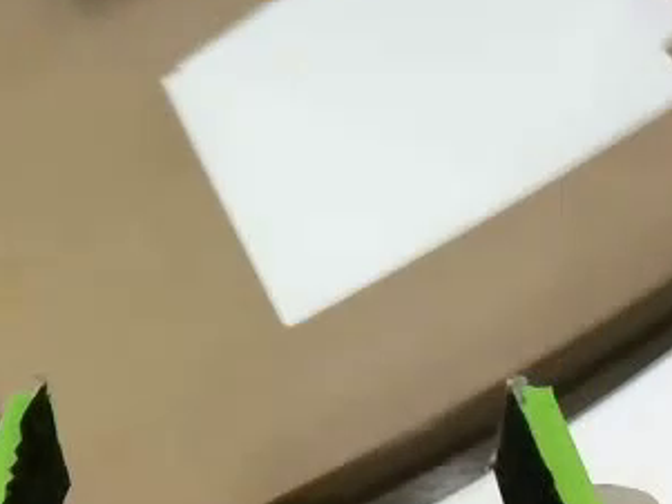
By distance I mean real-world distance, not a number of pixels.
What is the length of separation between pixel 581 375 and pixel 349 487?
134mm

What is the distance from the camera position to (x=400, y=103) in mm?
507

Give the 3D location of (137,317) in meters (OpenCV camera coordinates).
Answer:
(-0.122, 0.042, 0.489)

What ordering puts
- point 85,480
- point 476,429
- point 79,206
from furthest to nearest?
1. point 79,206
2. point 85,480
3. point 476,429

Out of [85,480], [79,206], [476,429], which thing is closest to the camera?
[476,429]

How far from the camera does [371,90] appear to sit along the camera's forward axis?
20.32 inches

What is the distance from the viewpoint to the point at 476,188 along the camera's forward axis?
47.5cm

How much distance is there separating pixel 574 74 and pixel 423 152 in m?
0.111

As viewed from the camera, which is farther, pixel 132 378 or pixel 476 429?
pixel 132 378

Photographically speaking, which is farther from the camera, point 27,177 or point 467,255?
point 27,177

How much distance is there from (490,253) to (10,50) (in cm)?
41.5

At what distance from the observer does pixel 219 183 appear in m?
0.512

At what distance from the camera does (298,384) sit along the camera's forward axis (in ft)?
1.484

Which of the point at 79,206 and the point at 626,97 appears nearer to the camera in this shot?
the point at 626,97

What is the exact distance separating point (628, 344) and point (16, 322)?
0.379m

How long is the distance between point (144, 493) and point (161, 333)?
0.324 ft

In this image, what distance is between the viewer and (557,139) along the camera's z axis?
0.476 metres

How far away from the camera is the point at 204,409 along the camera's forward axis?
45.7cm

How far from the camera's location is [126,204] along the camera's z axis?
0.522 metres

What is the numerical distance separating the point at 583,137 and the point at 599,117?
18 millimetres

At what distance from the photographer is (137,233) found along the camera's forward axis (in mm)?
512

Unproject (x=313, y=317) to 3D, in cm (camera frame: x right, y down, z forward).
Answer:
(-1.3, 3.8, 46.7)

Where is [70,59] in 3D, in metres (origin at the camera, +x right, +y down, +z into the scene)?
(-0.204, -0.147, 0.583)
